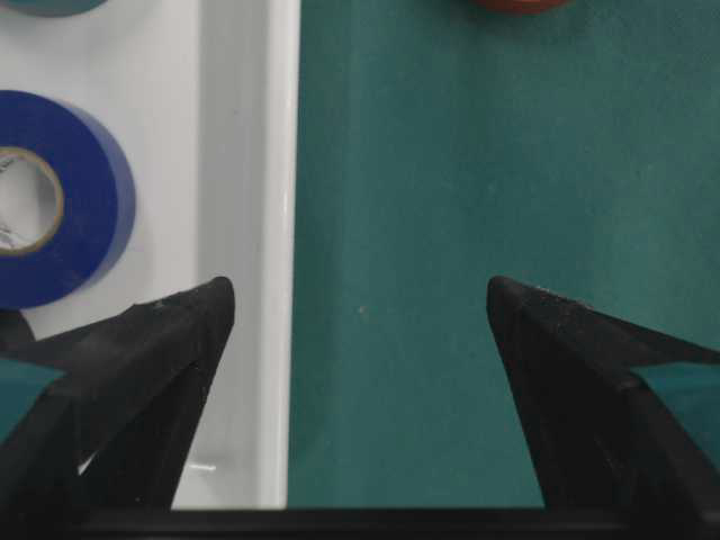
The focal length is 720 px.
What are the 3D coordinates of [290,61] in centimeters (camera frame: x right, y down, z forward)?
(-1.8, -6.3, 22.1)

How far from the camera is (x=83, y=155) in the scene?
0.244m

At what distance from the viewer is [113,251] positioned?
0.256 m

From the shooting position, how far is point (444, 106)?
0.258 metres

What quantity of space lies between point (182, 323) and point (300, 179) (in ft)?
0.459

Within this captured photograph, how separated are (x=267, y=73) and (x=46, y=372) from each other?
0.148 meters

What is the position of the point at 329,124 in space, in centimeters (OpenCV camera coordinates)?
(-0.7, -5.1, 26.1)

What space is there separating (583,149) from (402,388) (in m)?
0.110

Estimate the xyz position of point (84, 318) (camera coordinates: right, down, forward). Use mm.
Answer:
(-100, 21, 271)

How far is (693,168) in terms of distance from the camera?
0.256 m

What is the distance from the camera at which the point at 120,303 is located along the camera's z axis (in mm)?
270

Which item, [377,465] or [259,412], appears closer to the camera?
[259,412]

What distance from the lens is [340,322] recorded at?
26.8cm

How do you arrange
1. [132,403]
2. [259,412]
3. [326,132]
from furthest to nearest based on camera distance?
[326,132], [259,412], [132,403]

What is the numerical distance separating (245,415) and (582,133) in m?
0.159

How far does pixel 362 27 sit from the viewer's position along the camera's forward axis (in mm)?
257

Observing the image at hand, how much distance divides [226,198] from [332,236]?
0.041 metres

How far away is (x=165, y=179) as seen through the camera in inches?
10.40

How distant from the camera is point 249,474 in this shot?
0.813ft

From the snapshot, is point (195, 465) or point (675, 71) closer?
point (675, 71)

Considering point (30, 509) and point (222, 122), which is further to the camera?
point (222, 122)

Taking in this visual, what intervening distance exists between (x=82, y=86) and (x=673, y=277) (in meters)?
0.227

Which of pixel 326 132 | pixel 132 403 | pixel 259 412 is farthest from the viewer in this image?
pixel 326 132
